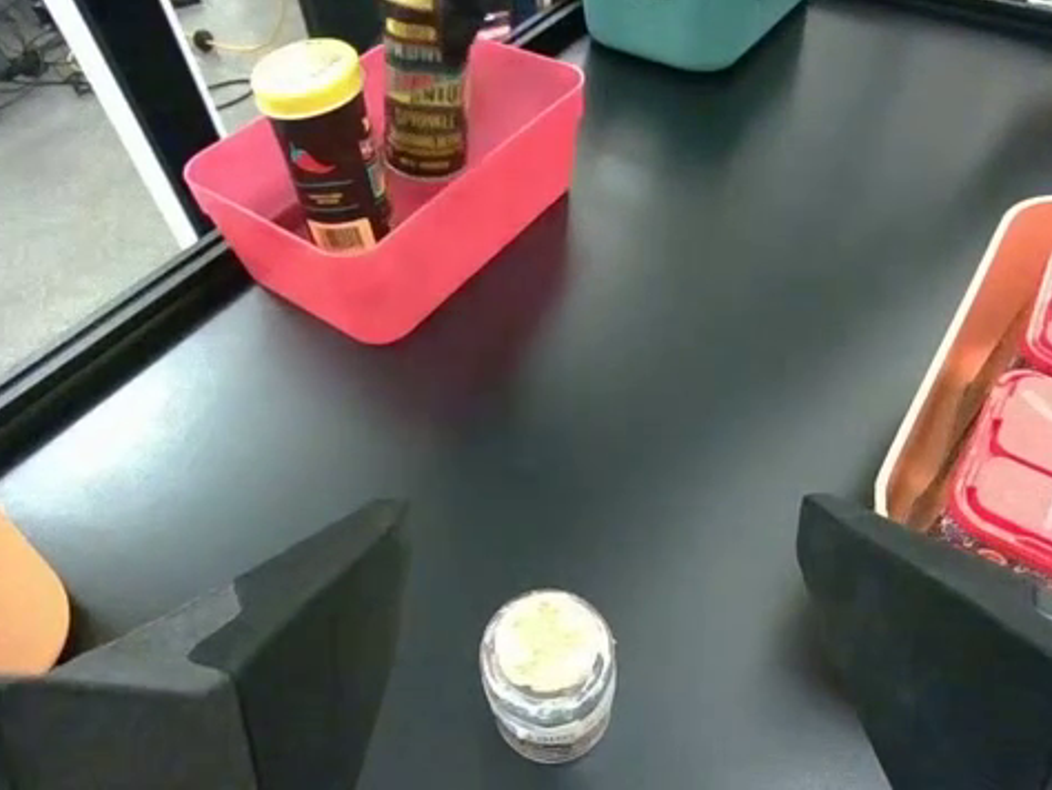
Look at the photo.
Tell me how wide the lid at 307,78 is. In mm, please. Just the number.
48

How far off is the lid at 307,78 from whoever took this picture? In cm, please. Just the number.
30.9

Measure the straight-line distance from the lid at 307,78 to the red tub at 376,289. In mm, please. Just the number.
94

